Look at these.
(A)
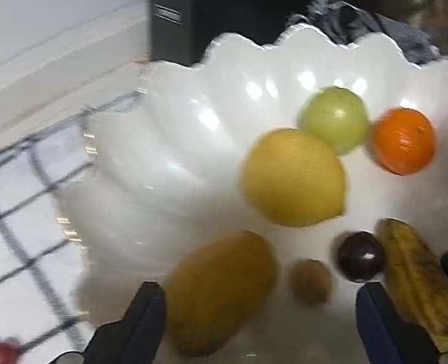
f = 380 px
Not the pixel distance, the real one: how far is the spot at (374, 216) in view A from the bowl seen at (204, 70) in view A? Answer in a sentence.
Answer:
The 3D distance between the spot at (374, 216) in view A and the bowl seen at (204, 70) in view A comes to 162 millimetres.
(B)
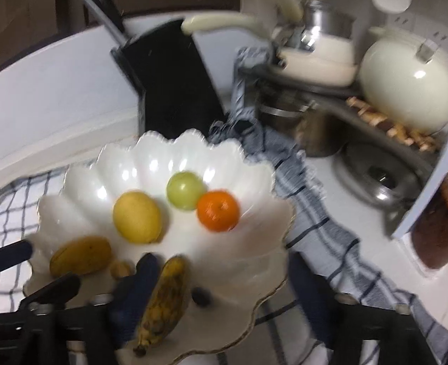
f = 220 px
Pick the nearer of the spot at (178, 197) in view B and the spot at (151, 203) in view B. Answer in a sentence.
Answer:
Of the two, the spot at (178, 197) in view B and the spot at (151, 203) in view B, the one nearest the camera is the spot at (151, 203) in view B.
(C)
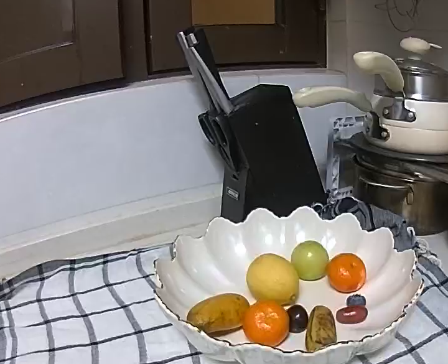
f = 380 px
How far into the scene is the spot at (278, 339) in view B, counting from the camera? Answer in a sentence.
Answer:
The distance from the camera to the spot at (278, 339) in view B is 162 millimetres.
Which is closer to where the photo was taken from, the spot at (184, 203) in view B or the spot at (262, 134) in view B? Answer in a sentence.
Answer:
Looking at the spot at (184, 203) in view B and the spot at (262, 134) in view B, what sits nearer the lens is the spot at (184, 203) in view B.
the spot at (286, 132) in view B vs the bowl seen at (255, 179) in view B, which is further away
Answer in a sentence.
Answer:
Of the two, the spot at (286, 132) in view B and the bowl seen at (255, 179) in view B, the farther is the spot at (286, 132) in view B.
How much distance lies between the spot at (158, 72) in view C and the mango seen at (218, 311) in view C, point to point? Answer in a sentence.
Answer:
The distance separating the spot at (158, 72) in view C and the mango seen at (218, 311) in view C is roughly 465 millimetres.
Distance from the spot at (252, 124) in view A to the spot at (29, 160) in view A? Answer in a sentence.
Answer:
distance from the spot at (29, 160) in view A to the spot at (252, 124) in view A is roughly 199 millimetres
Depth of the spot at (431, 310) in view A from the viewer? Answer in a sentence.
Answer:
The spot at (431, 310) in view A lies at roughly 151 millimetres from the camera.
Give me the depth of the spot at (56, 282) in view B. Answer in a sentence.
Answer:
The depth of the spot at (56, 282) in view B is 100 millimetres.
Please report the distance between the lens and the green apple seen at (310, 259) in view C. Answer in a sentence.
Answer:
Looking through the camera, the green apple seen at (310, 259) in view C is about 452 millimetres away.
